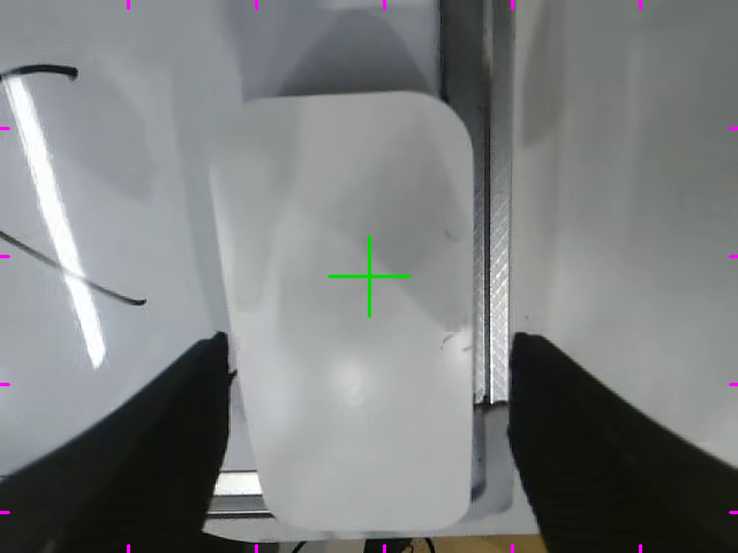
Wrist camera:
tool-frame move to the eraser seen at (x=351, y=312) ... Left: 0.1 in, up: 0.2 in and forward: 0.8 in.
